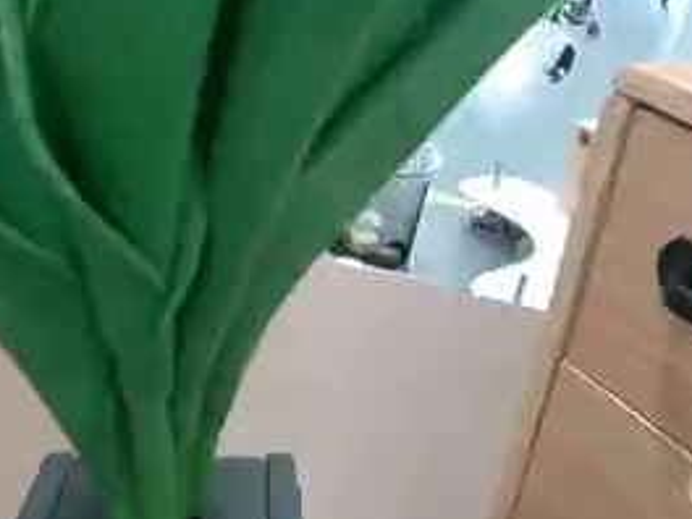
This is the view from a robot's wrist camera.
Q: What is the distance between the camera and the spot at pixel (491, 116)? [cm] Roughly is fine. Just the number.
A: 345
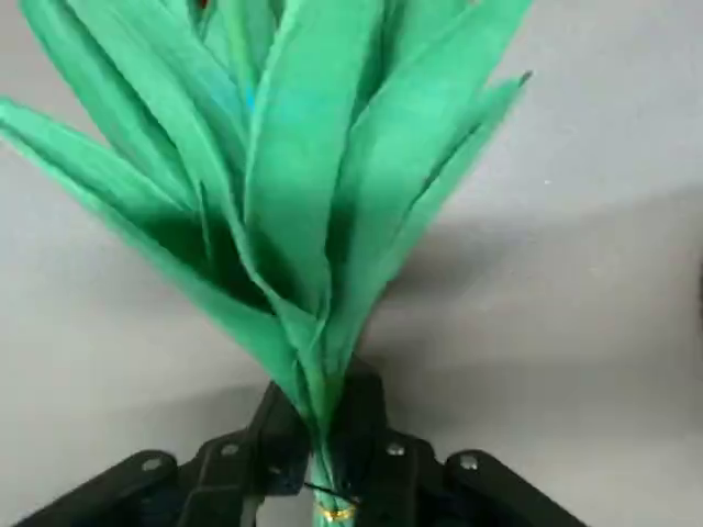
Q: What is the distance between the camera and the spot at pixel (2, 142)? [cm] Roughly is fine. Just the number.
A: 16
